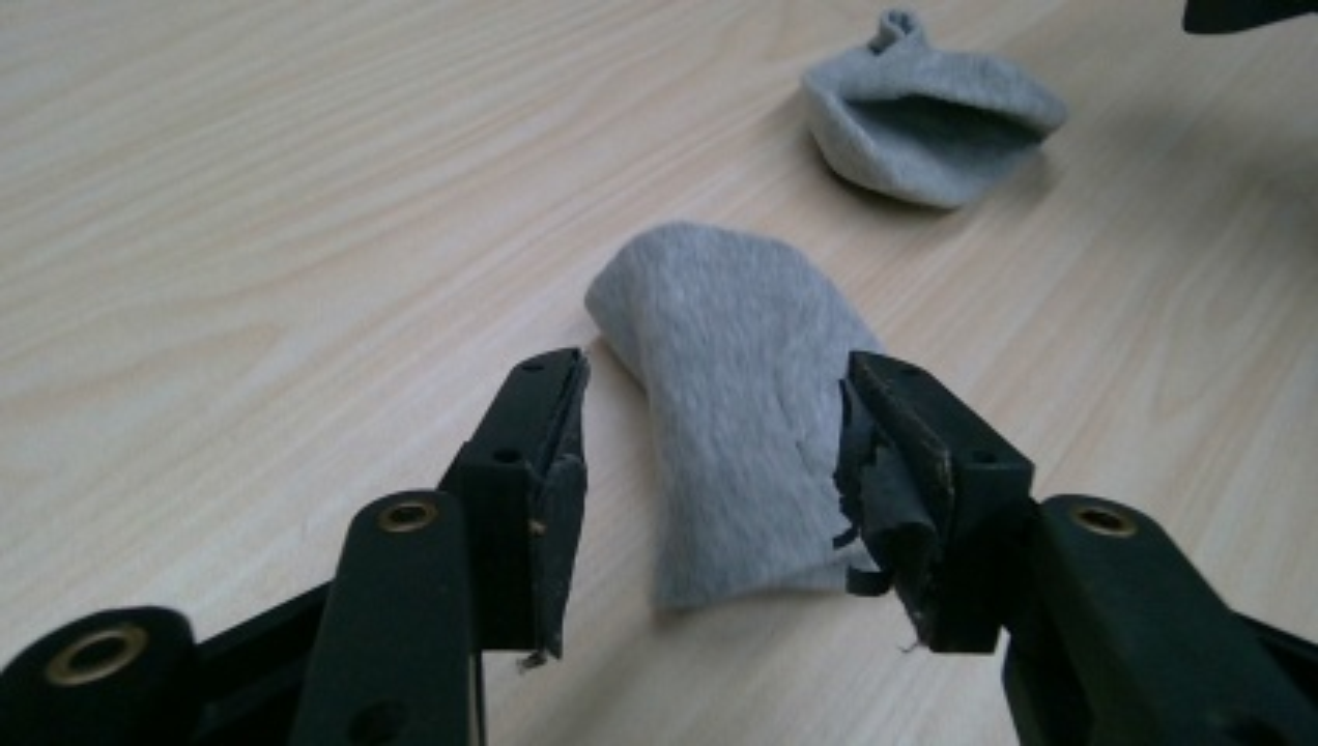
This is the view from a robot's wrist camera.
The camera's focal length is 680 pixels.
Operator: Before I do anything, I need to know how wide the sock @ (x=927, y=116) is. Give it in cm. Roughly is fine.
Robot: 8 cm
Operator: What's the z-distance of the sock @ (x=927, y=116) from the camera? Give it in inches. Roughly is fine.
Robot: 9 in
